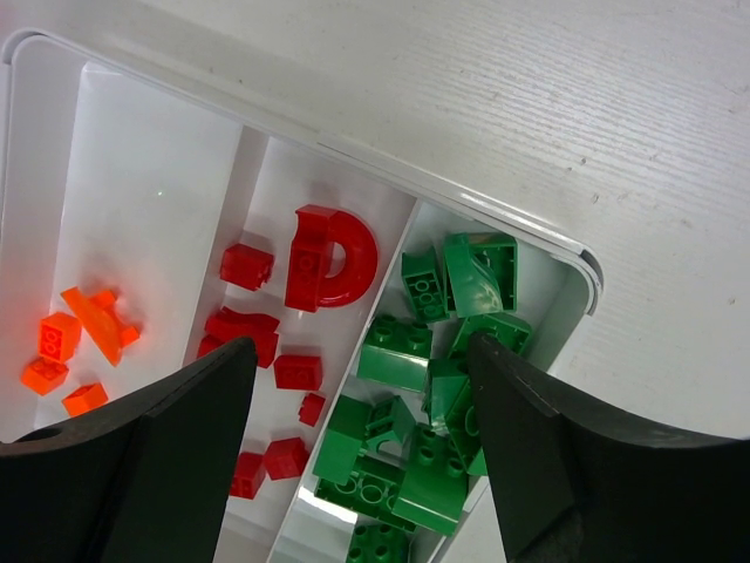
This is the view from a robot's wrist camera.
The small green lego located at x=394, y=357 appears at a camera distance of 21.3 cm.
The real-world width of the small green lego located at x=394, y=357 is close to 3.0 cm.
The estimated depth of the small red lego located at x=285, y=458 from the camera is 26.4 cm.
